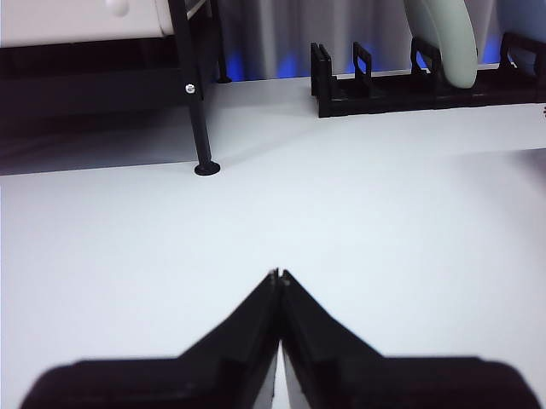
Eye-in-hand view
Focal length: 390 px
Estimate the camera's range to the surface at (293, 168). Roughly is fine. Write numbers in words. Forty-three centimetres
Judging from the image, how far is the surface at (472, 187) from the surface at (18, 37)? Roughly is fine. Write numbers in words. Forty-four centimetres
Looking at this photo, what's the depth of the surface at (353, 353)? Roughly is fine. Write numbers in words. Eight centimetres
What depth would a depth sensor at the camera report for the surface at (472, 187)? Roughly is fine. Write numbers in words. Thirty-seven centimetres
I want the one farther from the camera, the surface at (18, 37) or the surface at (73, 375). The surface at (18, 37)
